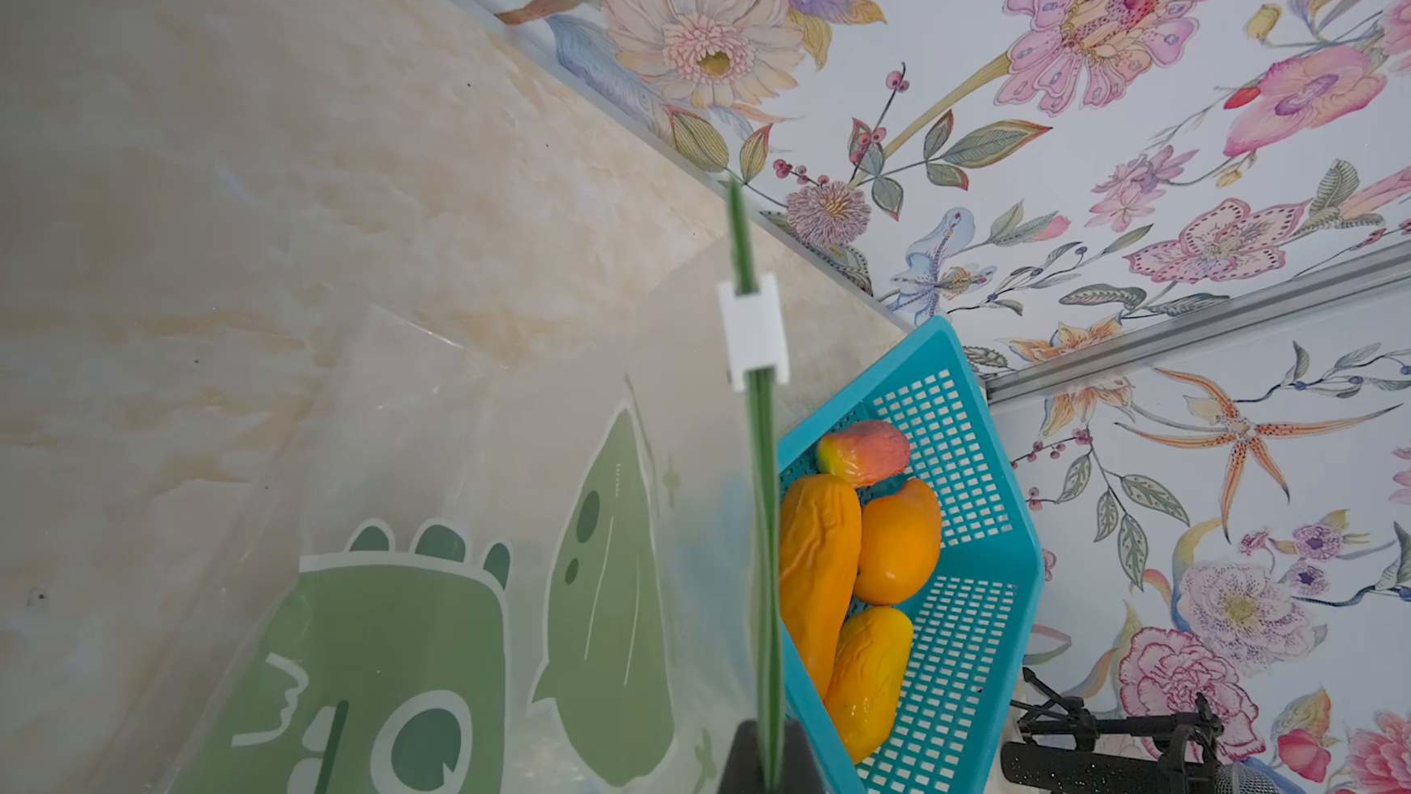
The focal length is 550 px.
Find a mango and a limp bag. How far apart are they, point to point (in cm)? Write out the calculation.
Mango: at (900, 522), depth ≈ 45.4 cm
Limp bag: at (423, 743), depth ≈ 23.9 cm
Difference in the image plane ≈ 26.6 cm
Depth difference = 45.4 - 23.9 = 21.5 cm
Total distance = √(difference in the image plane² + depth difference²) = √(26.6² + 21.5²) = 34.2 cm
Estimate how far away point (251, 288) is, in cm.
23.3
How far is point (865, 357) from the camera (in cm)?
58.8
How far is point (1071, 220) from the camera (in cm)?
55.3
